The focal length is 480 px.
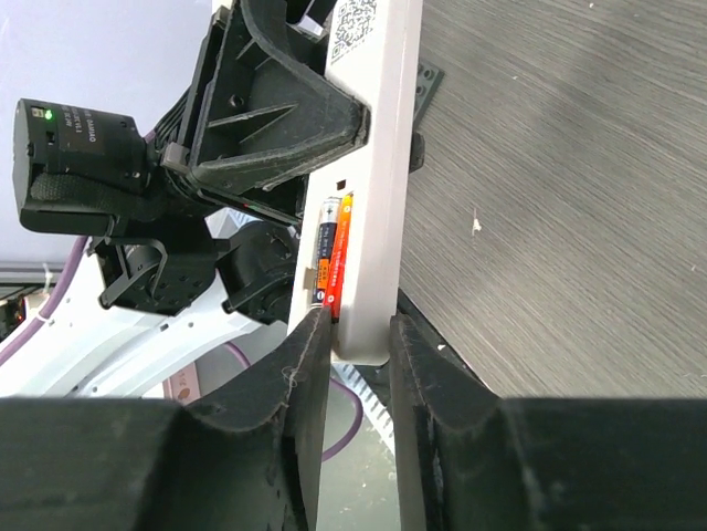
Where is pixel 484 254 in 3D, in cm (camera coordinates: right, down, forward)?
(11.4, -0.9, 41.2)

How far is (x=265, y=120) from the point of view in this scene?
193 mm

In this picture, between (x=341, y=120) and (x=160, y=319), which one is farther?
(x=160, y=319)

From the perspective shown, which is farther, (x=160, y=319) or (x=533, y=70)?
(x=533, y=70)

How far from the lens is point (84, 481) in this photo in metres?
0.03

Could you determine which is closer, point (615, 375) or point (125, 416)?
point (125, 416)

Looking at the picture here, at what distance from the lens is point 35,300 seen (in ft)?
2.11

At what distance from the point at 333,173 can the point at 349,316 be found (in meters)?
0.05

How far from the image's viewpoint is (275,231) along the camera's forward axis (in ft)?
1.40

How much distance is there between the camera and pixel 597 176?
0.35 meters

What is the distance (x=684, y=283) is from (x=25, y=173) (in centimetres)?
39.1

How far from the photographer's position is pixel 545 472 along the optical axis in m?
0.03

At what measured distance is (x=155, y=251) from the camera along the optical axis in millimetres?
315

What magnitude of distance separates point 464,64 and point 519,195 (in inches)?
5.36

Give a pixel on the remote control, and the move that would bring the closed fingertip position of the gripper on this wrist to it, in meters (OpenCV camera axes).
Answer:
(381, 166), offset (0.007, -0.050, 0.008)

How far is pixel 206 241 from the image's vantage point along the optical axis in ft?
1.07

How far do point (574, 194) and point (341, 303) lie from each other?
11.02 inches

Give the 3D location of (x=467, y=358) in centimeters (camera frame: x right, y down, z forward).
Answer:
(10.2, 8.3, 42.1)
